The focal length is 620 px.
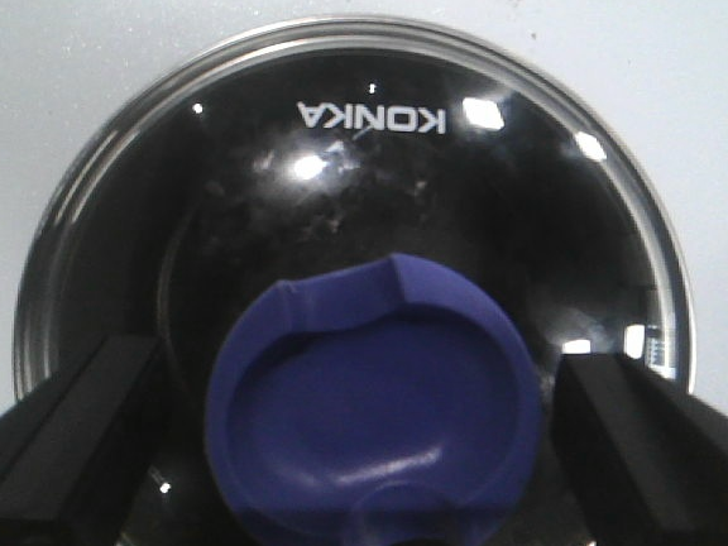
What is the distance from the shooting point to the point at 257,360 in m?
0.109

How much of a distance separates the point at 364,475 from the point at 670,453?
0.053m

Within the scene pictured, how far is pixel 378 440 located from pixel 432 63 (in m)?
0.095

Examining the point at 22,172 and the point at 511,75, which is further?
the point at 22,172

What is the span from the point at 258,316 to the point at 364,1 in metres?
0.169

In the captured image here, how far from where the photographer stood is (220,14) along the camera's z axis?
0.766 ft

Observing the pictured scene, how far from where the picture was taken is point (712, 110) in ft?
0.807

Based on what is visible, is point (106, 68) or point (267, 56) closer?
point (267, 56)

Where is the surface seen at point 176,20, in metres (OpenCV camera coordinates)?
(-0.071, -0.096, 0.233)

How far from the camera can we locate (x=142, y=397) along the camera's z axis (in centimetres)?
9.6

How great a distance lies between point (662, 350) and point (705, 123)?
0.132m

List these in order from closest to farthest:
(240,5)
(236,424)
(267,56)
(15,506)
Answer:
(15,506) → (236,424) → (267,56) → (240,5)

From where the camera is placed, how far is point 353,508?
0.372 feet

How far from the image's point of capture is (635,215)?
15.7 centimetres

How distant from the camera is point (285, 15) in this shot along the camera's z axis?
235 mm

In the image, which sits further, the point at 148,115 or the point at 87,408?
the point at 148,115

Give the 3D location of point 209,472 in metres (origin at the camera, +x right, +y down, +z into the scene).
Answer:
(-0.040, 0.051, 0.163)

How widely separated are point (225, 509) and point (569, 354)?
0.339 ft

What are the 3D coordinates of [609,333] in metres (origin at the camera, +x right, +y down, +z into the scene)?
(0.064, 0.015, 0.162)

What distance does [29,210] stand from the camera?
23.8 cm

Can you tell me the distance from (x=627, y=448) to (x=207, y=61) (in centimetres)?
13.1

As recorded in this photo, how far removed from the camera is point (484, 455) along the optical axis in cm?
11.4

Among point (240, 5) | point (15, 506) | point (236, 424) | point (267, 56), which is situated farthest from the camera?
point (240, 5)
